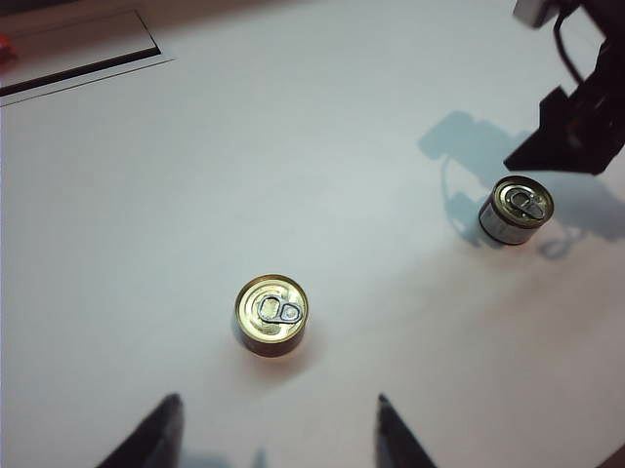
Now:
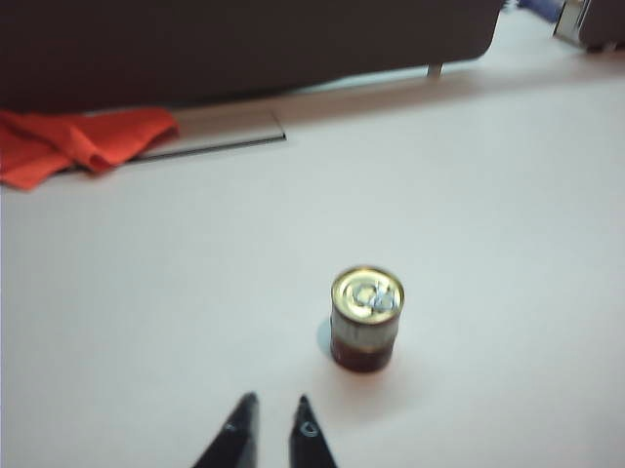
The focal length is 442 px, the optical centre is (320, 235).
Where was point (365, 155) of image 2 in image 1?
[262, 74]
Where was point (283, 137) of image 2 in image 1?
[157, 50]
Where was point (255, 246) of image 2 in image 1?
[139, 217]
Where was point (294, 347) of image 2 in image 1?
[199, 345]
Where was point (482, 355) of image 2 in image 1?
[397, 324]
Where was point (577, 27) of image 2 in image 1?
out of view
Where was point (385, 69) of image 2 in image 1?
out of view
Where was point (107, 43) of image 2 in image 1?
out of view
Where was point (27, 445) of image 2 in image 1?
out of view
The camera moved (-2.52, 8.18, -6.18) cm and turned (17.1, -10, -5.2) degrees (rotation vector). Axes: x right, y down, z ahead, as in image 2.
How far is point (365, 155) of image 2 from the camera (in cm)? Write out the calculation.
In image 1: (262, 74)
Lens distortion: small
With the camera's turn undone = (262, 74) rotated by (-17.1, 10, 5.2) degrees = (349, 212)
Parallax in y = 212 − 155 = 57 px
Pixels from centre = 212 − 235 = -23 px
Depth = (focal length × move down − pixels from centre × move ahead) ÷ parallax = (442 × 8.18 − (-23) × (-6.18)) ÷ 57 = (3615.56 − 142.14) ÷ 57 = 3473.42 ÷ 57 = 60.9 cm
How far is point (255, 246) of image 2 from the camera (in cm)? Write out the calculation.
In image 1: (139, 217)
Lens distortion: small
With the camera's turn undone = (139, 217) rotated by (-17.1, 10, 5.2) degrees = (217, 336)
Parallax in y = 336 − 246 = 90 px
Pixels from centre = 336 − 235 = 101 px
Depth = (focal length × move down − pixels from centre × move ahead) ÷ parallax = (442 × 8.18 − 101 × (-6.18)) ÷ 90 = (3615.56 − (-624.18)) ÷ 90 = 4239.74 ÷ 90 = 47.1 cm
